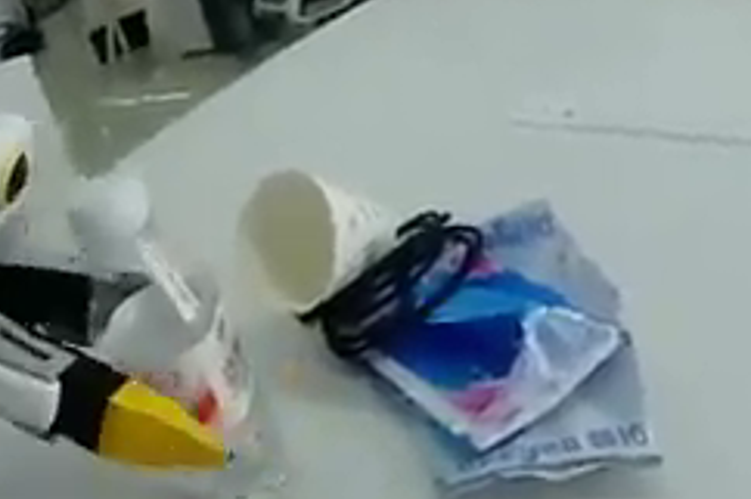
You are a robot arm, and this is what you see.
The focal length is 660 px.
Suppose the camera faces due south. Is the bottle at pixel (169, 336) on the west or east side of the paper cup?
east
When pixel columns are numbered from the right, which object has the smaller column index, the paper cup or the bottle at pixel (169, 336)?
the paper cup
